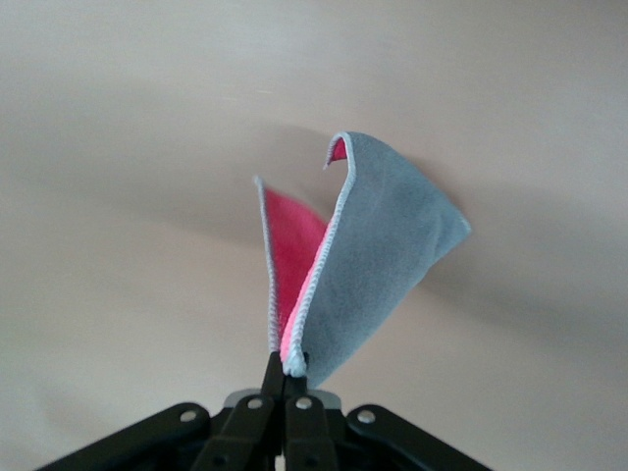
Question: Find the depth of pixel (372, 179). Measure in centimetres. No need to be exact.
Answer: 23 cm

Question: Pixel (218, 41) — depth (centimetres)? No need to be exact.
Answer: 37 cm

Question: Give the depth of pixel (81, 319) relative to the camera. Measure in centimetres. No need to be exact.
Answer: 52 cm

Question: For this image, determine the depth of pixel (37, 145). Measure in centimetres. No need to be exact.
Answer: 45 cm

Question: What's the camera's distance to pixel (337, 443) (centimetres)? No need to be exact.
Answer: 11 cm

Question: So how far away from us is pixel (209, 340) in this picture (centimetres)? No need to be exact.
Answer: 49 cm

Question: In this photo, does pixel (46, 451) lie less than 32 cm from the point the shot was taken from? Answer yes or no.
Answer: no

